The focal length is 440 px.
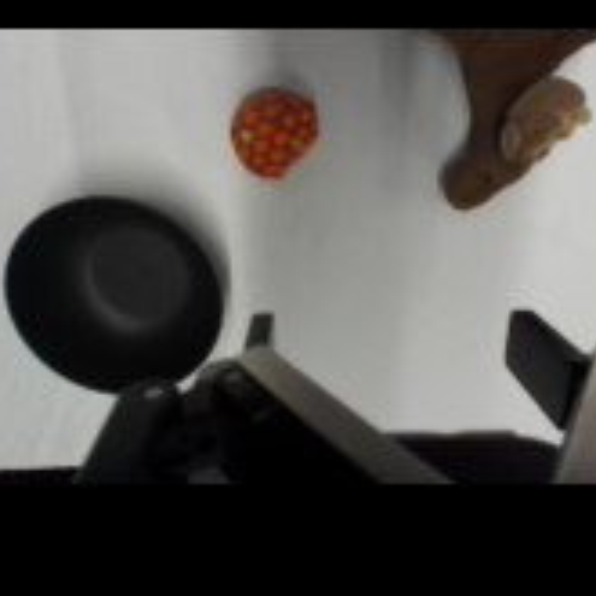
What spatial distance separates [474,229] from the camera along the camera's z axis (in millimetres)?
408

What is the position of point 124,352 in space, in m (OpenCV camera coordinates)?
(-0.167, 0.052, 0.430)

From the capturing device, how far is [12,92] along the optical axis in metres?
0.35

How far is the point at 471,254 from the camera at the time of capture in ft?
1.37

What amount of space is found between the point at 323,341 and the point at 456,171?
207mm

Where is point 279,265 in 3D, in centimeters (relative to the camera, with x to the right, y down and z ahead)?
(-1.7, -3.2, 41.7)

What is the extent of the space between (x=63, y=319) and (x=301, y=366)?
0.757 ft

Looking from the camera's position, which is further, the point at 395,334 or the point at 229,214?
the point at 395,334

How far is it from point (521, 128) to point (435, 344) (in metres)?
0.23

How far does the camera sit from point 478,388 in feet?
1.56

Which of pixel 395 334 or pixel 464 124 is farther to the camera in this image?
pixel 395 334

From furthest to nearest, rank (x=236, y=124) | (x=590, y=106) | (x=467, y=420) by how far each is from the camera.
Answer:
(x=467, y=420) > (x=590, y=106) > (x=236, y=124)

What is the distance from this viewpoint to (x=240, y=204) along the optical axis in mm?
393

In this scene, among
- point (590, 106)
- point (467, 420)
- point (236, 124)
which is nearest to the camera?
point (236, 124)

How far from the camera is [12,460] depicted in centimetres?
49.7

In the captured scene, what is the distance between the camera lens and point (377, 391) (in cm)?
47.5

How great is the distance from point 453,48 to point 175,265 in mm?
309

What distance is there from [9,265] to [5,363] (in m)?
0.16

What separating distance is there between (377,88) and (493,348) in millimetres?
286

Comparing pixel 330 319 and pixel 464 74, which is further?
pixel 330 319

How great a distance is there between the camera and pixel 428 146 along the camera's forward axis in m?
0.38

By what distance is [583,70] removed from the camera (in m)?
0.35

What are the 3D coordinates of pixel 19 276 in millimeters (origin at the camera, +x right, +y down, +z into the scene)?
(-224, -18, 356)
